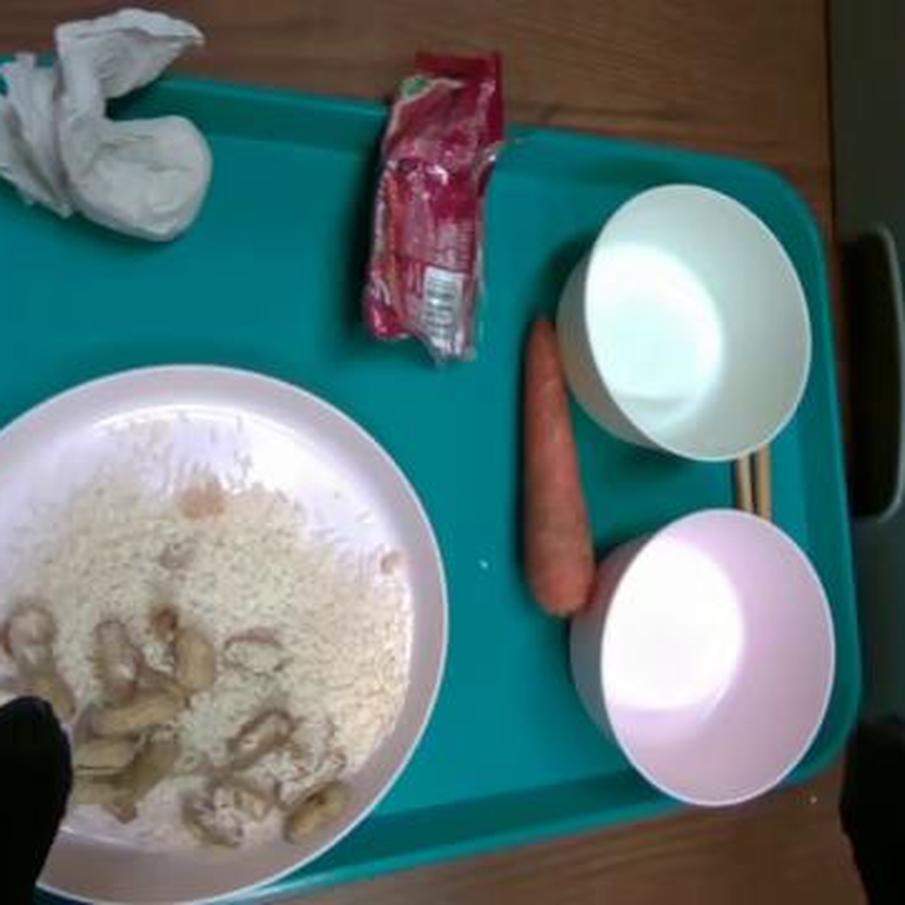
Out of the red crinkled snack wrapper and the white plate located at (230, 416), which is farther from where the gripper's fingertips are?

the red crinkled snack wrapper

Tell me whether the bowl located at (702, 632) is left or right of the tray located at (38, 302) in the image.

right

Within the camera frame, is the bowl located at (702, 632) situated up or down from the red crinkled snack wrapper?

down

